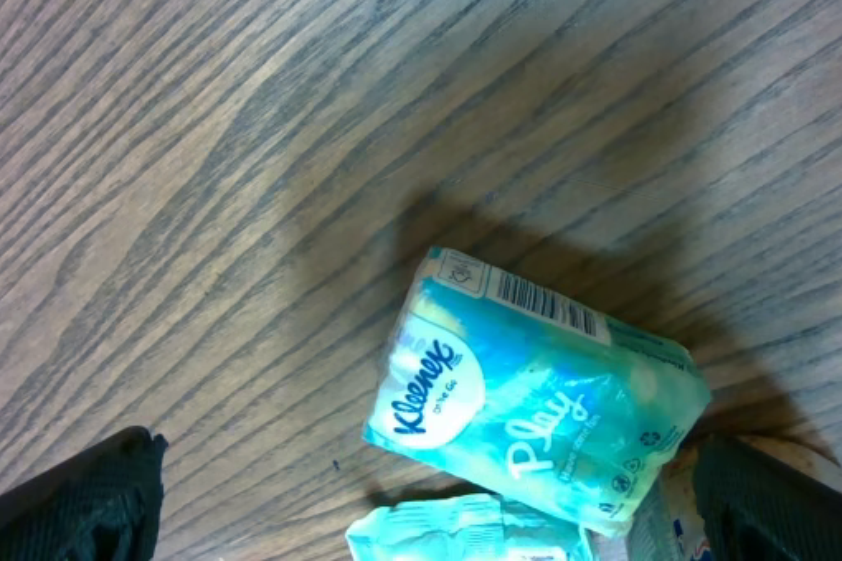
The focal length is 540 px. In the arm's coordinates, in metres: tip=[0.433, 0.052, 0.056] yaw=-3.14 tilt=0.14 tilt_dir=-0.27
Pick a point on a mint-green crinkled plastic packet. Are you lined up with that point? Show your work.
Mint-green crinkled plastic packet: at (539, 398)
Going straight down, the gripper lands at: (457, 369)
Error right in the picture ≈ 0.018 m
Error up in the picture ≈ -0.004 m
Picture right, in the arm's axes = (cos(yaw), sin(yaw)) = (cos(-3.14), sin(-3.14)) = (-1.000, -0.002)
Picture up, in the arm's axes = (-sin(yaw), cos(yaw)) = (0.002, -1.000)
Move = error right · picture right + error up · picture up = 0.018 · (-1.000, -0.002) + (-0.004) · (0.002, -1.000) = (-0.018, 0.004) m
New position = tip + move = (0.433, 0.052) + (-0.018, 0.004) = (0.415, 0.056) m
Distance to move = √((-0.018)² + 0.004²) = 0.018 m
Lined up (within 0.02 m)? 0.018 < 0.02, so yes
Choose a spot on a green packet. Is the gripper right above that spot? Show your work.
Green packet: at (481, 527)
Going straight down, the gripper lands at: (457, 369)
Error right in the picture ≈ 0.006 m
Error up in the picture ≈ -0.085 m
Picture right, in the arm's axes = (cos(yaw), sin(yaw)) = (cos(-3.14), sin(-3.14)) = (-1.000, -0.002)
Picture up, in the arm's axes = (-sin(yaw), cos(yaw)) = (0.002, -1.000)
Move = error right · picture right + error up · picture up = 0.006 · (-1.000, -0.002) + (-0.085) · (0.002, -1.000) = (-0.006, 0.085) m
New position = tip + move = (0.433, 0.052) + (-0.006, 0.085) = (0.427, 0.137) m
Distance to move = √((-0.006)² + 0.085²) = 0.085 m
Lined up (within 0.02 m)? 0.085 ≥ 0.02, so no
